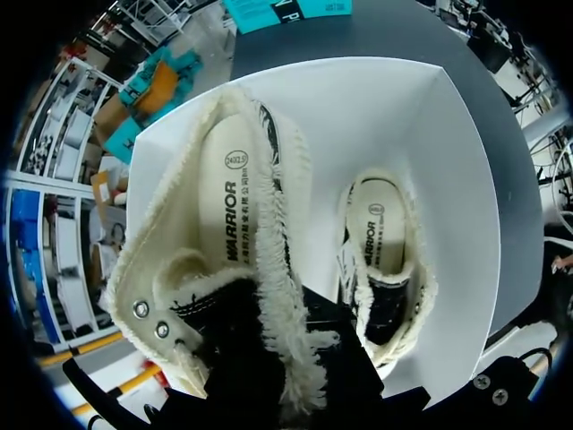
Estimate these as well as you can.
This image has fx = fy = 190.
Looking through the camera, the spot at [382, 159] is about 21.1 centimeters away.
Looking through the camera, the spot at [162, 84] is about 87.8 centimeters away.
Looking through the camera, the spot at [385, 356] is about 12.9 centimeters away.
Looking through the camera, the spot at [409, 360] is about 18.3 centimeters away.
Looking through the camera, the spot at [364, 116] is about 16.8 centimeters away.
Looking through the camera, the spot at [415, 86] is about 11.1 centimeters away.
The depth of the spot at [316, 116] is 16.5 centimeters.
